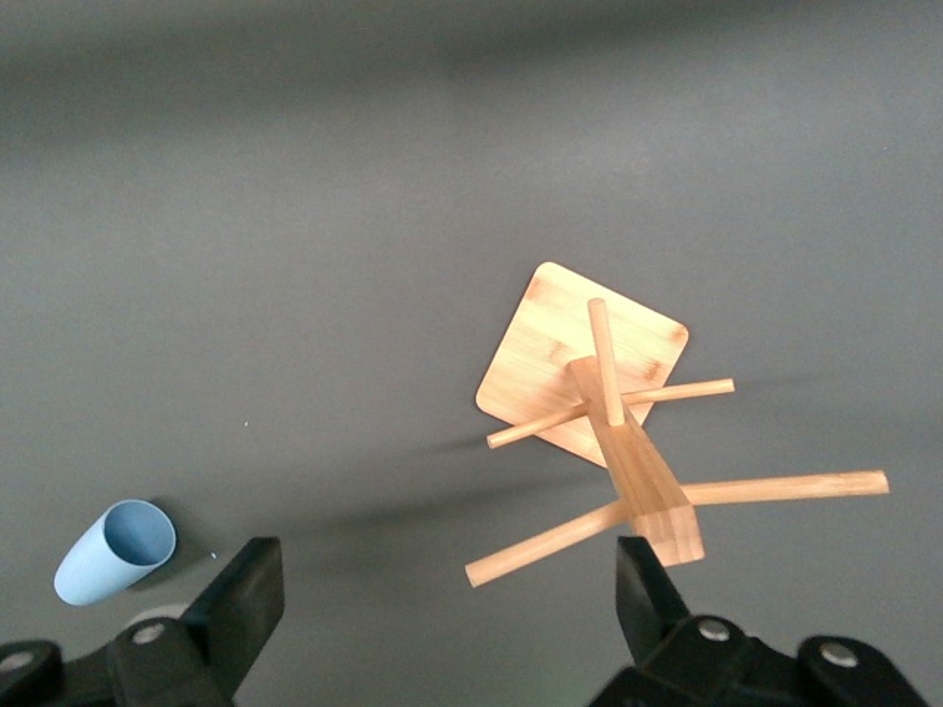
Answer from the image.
Prompt: For a 3.1 centimetres opening, is the cup narrow enough? (yes/no)
Response: no

Prompt: Let me know the depth of the cup. Report lengths in centimeters. Number only.
Response: 55.3

